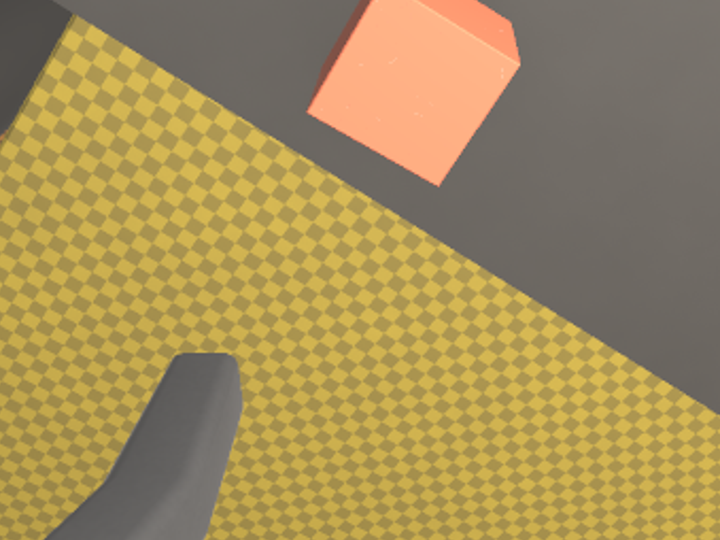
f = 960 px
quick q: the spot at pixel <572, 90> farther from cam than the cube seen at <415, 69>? Yes.
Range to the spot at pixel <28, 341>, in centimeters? 52.1 centimeters.
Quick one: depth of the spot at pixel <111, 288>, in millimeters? 501 millimeters.
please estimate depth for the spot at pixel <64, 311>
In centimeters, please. 51.0 centimeters.
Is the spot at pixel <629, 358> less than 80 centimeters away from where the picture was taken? Yes.
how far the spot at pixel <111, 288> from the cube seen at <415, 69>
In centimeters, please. 21.5 centimeters.
